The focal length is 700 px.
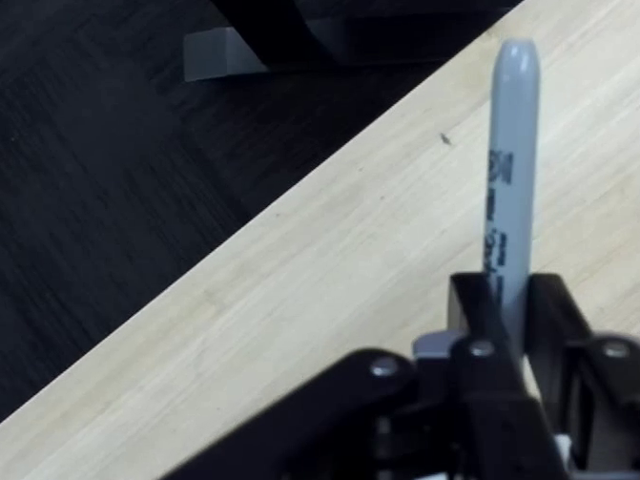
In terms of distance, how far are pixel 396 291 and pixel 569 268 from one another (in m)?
0.074

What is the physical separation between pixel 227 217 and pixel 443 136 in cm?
96.6

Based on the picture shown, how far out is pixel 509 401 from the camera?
4.00 inches

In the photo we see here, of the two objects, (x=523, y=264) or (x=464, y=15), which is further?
(x=464, y=15)

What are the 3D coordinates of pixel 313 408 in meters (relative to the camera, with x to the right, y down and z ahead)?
(-0.001, 0.026, 0.108)

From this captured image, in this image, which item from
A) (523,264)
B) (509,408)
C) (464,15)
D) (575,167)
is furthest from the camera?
(464,15)

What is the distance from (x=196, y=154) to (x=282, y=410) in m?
1.184

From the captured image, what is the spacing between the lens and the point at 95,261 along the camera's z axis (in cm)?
128.0

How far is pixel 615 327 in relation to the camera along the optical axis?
0.915 feet

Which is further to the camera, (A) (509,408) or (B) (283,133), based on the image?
(B) (283,133)

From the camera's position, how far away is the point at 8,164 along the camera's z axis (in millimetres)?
1327

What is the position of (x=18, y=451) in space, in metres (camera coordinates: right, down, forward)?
(-0.132, 0.094, 0.321)

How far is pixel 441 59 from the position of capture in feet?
3.676

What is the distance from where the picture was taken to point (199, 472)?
95 millimetres

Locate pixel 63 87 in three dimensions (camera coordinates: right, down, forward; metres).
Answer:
(-0.460, -0.275, 1.318)

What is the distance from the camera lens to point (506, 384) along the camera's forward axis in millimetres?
114

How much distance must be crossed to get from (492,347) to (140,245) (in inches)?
46.93

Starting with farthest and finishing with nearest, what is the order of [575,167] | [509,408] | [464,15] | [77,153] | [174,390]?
[77,153], [464,15], [174,390], [575,167], [509,408]

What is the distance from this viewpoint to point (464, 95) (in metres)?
0.299

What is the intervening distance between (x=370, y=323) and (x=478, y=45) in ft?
0.424

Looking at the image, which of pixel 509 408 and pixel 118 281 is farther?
pixel 118 281

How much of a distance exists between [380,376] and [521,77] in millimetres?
85

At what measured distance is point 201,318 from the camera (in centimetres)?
31.2
